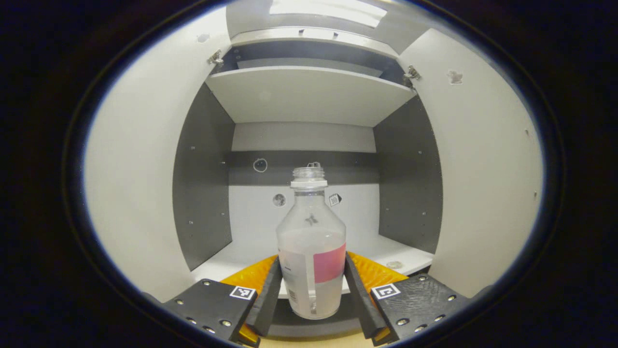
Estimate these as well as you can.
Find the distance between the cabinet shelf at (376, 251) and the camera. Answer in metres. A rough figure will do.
Around 0.35 metres.

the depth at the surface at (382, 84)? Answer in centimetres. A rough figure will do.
Around 28 centimetres.

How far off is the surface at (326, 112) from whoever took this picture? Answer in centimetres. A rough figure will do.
Around 43 centimetres.

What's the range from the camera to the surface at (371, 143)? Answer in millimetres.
Around 519 millimetres.

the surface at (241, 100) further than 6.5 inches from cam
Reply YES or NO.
YES.

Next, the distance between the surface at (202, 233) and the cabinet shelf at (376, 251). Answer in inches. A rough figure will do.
Around 17 inches.

